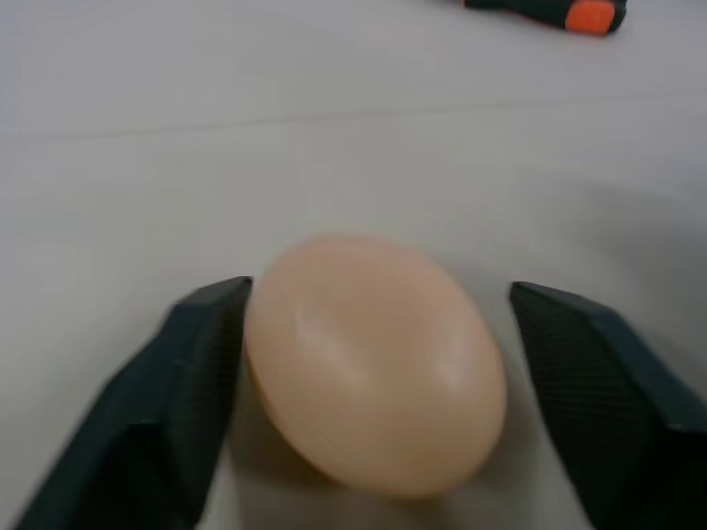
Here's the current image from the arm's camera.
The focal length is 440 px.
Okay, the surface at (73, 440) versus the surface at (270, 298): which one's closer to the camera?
the surface at (73, 440)
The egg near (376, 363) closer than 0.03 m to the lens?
no
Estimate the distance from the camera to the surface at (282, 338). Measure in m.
0.078 m
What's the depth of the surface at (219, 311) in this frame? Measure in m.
0.080 m
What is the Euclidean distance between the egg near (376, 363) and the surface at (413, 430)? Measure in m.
0.012 m
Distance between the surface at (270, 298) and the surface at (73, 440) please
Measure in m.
0.038 m
